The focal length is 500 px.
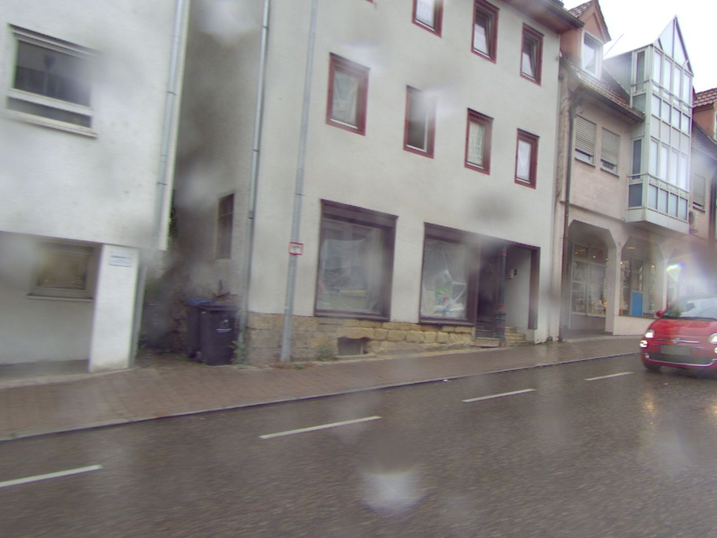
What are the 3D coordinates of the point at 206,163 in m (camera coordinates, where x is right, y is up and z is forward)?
(-3.38, 2.25, 11.17)

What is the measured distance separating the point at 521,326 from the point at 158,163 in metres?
10.0

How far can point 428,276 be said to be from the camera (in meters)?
11.9

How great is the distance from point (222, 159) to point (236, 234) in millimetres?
1820

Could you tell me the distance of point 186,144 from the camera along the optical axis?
1261 centimetres

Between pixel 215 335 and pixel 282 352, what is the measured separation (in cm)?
118

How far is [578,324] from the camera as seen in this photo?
61.7ft

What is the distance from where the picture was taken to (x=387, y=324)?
10.6 meters

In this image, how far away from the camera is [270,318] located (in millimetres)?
9019

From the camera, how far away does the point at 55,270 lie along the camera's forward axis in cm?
893

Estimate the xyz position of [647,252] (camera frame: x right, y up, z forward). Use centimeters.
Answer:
(1196, 67, 2094)

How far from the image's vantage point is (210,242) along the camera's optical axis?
10.7 m

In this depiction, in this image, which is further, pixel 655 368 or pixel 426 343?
pixel 426 343

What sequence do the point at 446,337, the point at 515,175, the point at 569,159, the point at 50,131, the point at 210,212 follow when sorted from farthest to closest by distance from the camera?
the point at 569,159, the point at 515,175, the point at 446,337, the point at 210,212, the point at 50,131

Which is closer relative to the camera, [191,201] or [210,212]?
[210,212]

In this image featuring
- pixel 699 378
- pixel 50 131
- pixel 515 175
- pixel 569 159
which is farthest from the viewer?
pixel 569 159

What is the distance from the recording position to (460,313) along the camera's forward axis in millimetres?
12226

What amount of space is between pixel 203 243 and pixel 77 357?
344cm

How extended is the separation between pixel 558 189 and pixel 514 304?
3340 millimetres

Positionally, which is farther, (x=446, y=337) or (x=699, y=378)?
(x=446, y=337)

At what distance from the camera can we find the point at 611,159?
16.0 meters

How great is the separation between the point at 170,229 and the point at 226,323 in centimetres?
528

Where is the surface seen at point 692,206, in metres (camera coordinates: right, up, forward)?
(12.78, 2.32, 19.37)
